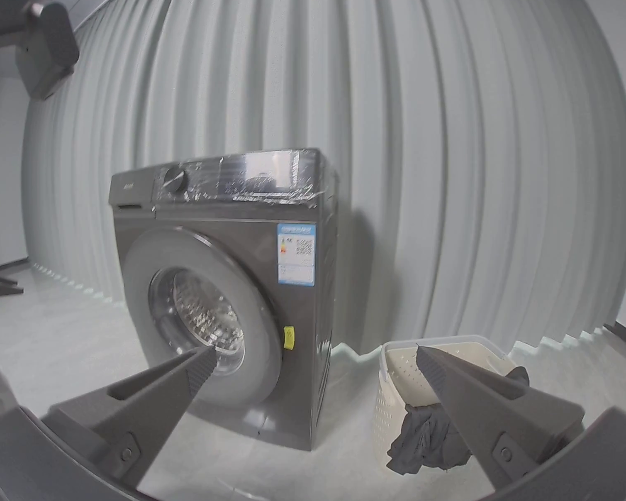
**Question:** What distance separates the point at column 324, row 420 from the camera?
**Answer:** Roughly 66.2 cm from the viewpoint.

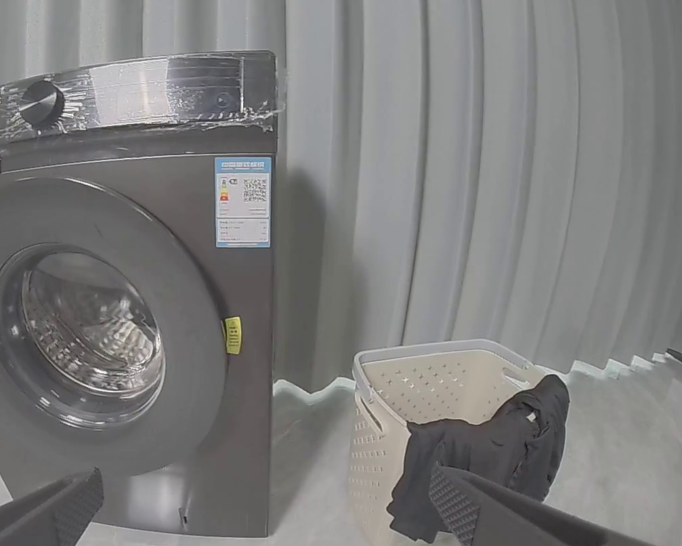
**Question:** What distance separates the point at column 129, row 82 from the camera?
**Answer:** Roughly 34.0 cm from the viewpoint.

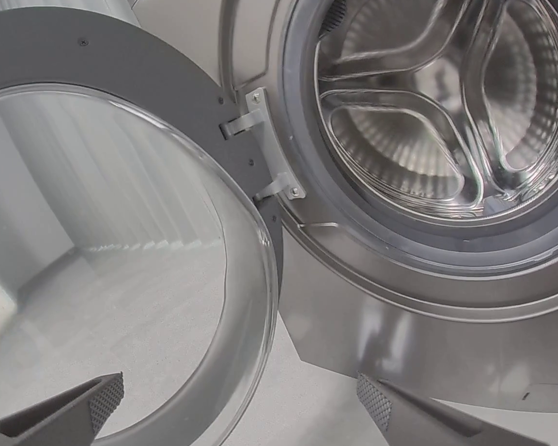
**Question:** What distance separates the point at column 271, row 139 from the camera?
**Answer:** Roughly 24.7 cm from the viewpoint.

